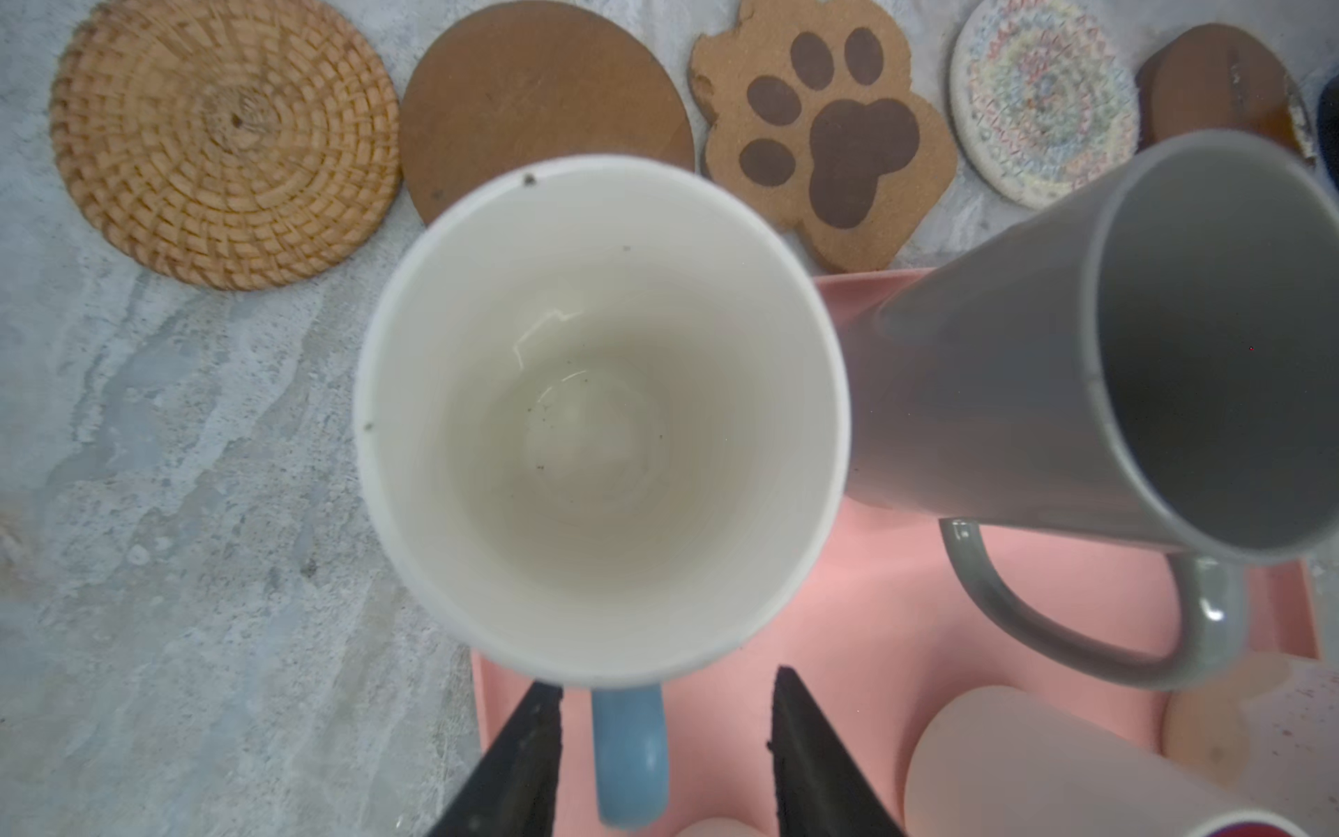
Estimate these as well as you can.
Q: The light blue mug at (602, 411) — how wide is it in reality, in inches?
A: Roughly 3.2 inches.
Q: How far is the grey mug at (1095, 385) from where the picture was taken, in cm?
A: The depth is 8.4 centimetres.
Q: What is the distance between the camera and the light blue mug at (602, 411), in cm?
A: 18.0 centimetres from the camera.
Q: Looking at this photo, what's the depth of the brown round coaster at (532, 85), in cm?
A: It's about 17.7 centimetres away.
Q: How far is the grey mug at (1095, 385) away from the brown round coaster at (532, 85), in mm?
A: My estimate is 194 millimetres.
